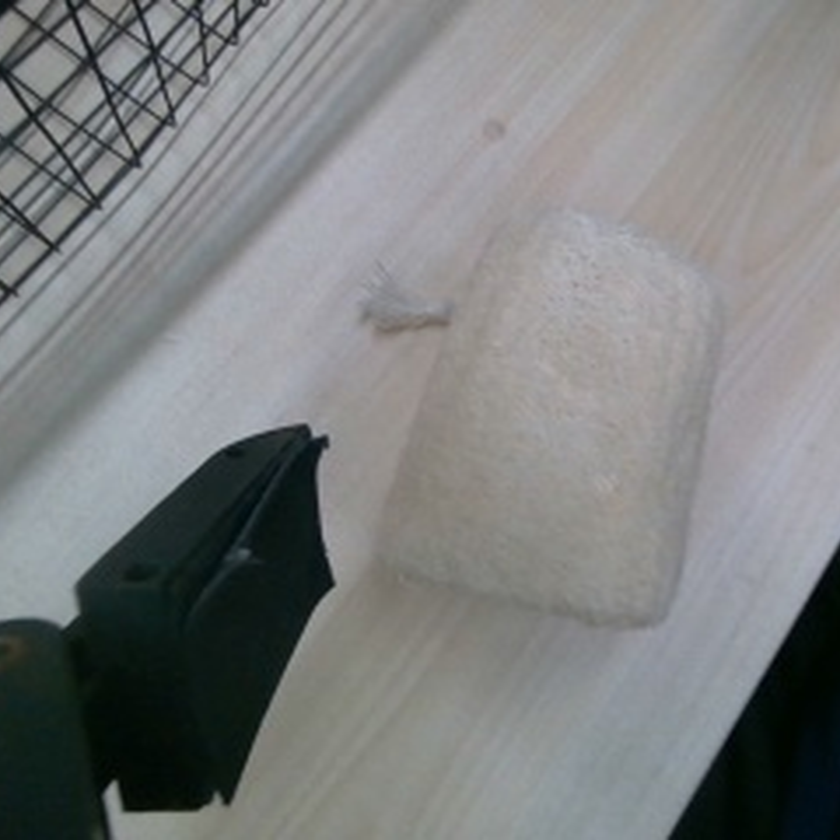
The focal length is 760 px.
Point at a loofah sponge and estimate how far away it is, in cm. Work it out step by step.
Position in the image: (537, 505)
Endpoints: (517, 600), (609, 226)
Size in pixels = sqrt((609 - 517)**2 + (600 - 226)**2) = 385 px
Real size ~ 7.5 cm
Depth = focal length * real size / size in pixels = 760 * 7.5 / 385 = 14.8 cm
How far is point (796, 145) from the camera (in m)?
0.234
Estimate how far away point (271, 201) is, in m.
0.191
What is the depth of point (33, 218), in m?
0.176
